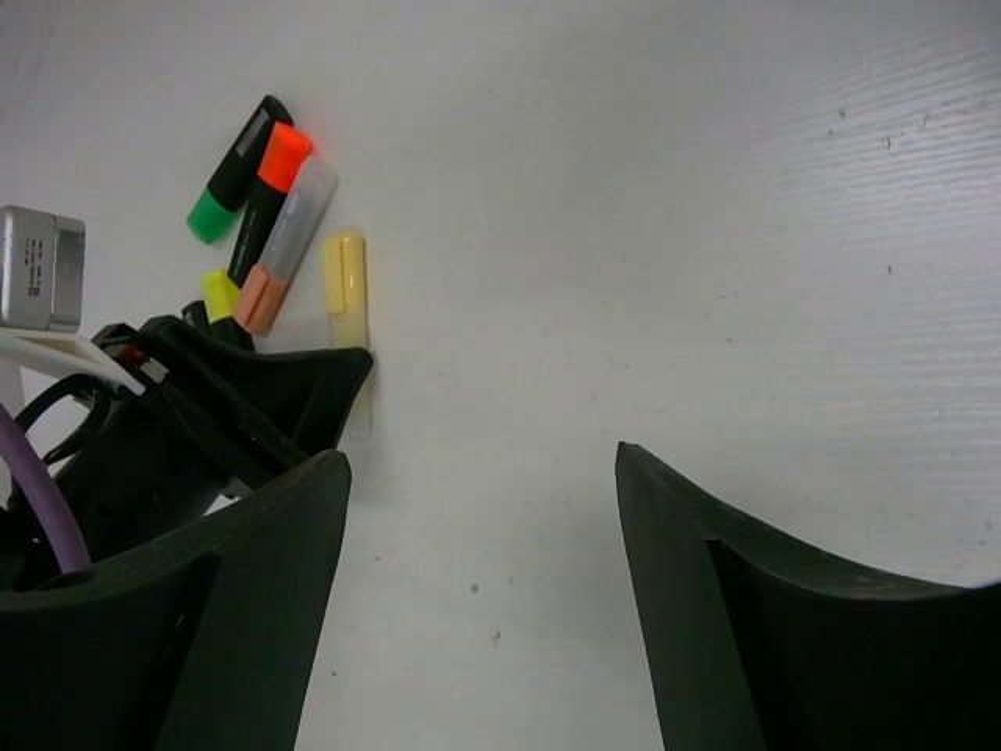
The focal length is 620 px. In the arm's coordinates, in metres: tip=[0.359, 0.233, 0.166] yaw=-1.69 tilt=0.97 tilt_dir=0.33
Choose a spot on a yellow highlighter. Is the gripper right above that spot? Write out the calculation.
Yellow highlighter: at (346, 285)
Going straight down, the gripper lands at: (667, 413)
Gap right in the image ≈ -0.173 m
Gap up in the image ≈ 0.065 m
Image right, in the arm's axes = (cos(yaw), sin(yaw)) = (cos(-1.69), sin(-1.69)) = (-0.119, -0.993)
Image up, in the arm's axes = (-sin(yaw), cos(yaw)) = (0.993, -0.119)
Move = gap right · image right + gap up · image up = -0.173 · (-0.119, -0.993) + 0.065 · (0.993, -0.119) = (0.085, 0.164) m
New position = tip + move = (0.359, 0.233) + (0.085, 0.164) = (0.444, 0.397) m
Length of the move = √(0.085² + 0.164²) = 0.185 m
Lined up (within 0.02 m)? 0.185 ≥ 0.02, so no
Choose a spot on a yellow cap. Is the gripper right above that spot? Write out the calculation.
Yellow cap: at (221, 293)
Going straight down, the gripper lands at: (667, 413)
Gap right in the image ≈ -0.286 m
Gap up in the image ≈ 0.068 m
Image right, in the arm's axes = (cos(yaw), sin(yaw)) = (cos(-1.69), sin(-1.69)) = (-0.119, -0.993)
Image up, in the arm's axes = (-sin(yaw), cos(yaw)) = (0.993, -0.119)
Move = gap right · image right + gap up · image up = -0.286 · (-0.119, -0.993) + 0.068 · (0.993, -0.119) = (0.102, 0.276) m
New position = tip + move = (0.359, 0.233) + (0.102, 0.276) = (0.461, 0.509) m
Length of the move = √(0.102² + 0.276²) = 0.294 m
Lined up (within 0.02 m)? 0.294 ≥ 0.02, so no
